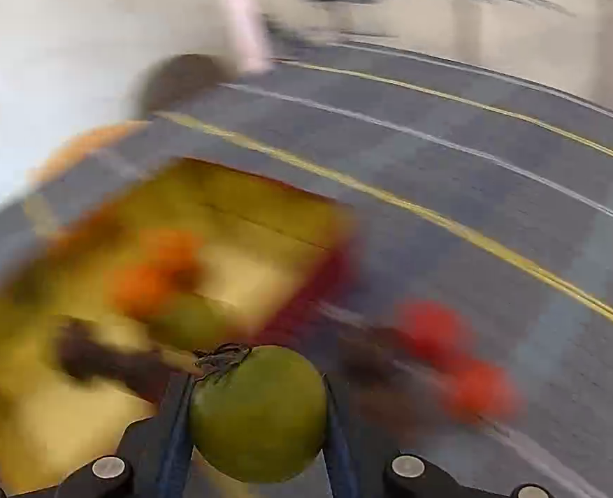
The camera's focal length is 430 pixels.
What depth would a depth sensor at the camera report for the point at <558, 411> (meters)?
0.185 meters
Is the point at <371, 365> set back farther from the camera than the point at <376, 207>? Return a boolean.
False
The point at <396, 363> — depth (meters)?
0.218 meters
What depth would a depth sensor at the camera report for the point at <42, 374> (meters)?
0.248 meters
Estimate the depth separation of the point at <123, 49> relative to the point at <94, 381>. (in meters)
1.225 meters
